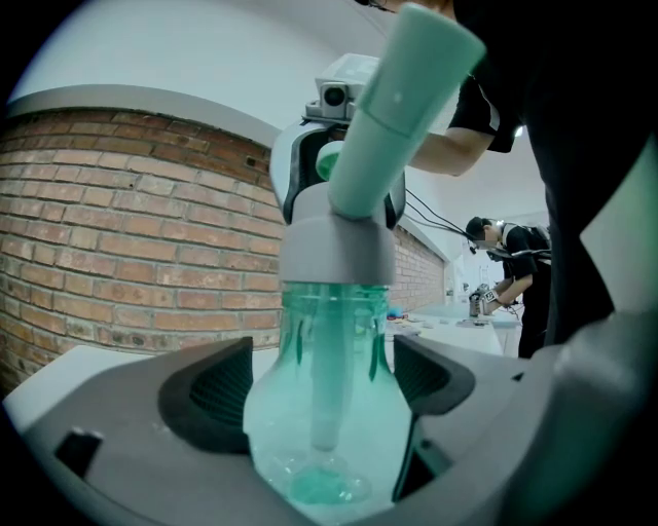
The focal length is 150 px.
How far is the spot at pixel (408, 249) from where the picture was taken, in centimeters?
127.4 cm.
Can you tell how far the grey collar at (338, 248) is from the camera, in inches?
2.7 in.
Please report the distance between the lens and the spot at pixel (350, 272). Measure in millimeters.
66 mm.
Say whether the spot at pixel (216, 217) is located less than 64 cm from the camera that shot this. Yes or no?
Yes.
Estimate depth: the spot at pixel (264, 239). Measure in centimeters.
48.2 cm.
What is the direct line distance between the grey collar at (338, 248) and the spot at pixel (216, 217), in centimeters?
47.5 cm.
